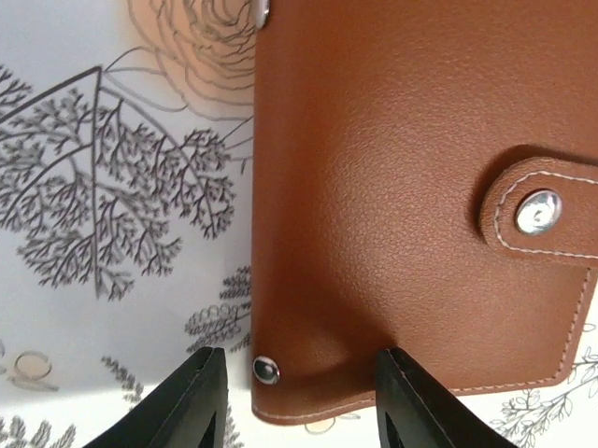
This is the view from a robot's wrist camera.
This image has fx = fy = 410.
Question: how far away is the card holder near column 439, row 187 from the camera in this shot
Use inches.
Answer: Close to 3.2 inches.

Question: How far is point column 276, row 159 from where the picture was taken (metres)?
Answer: I'd say 0.077 metres.

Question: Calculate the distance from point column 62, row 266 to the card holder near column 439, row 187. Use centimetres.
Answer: That's roughly 8.1 centimetres.

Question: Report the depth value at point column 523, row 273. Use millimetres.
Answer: Looks like 91 millimetres.

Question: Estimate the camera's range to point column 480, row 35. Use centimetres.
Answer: It's about 7.2 centimetres away.

